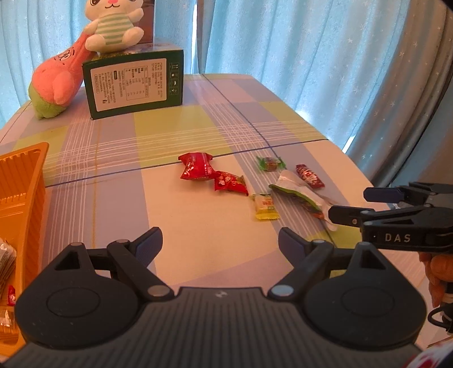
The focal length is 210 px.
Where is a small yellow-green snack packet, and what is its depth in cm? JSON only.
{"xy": [265, 207], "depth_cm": 26.3}
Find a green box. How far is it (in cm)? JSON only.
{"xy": [142, 77], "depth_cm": 36.4}
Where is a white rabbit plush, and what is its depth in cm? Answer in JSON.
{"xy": [112, 31], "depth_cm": 29.1}
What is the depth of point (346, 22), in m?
0.540
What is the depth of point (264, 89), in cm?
58.3
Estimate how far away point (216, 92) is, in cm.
52.1
